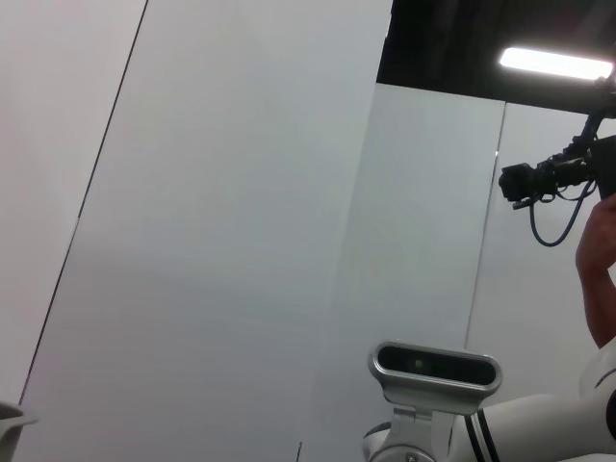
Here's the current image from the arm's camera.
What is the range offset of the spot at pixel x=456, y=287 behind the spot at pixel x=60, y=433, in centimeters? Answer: About 63 cm.
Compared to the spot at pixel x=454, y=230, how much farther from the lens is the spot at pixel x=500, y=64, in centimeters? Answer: About 218 cm.
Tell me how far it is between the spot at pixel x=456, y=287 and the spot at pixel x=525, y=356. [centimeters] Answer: About 22 cm.
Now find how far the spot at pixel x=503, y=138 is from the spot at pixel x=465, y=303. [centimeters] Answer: About 45 cm.
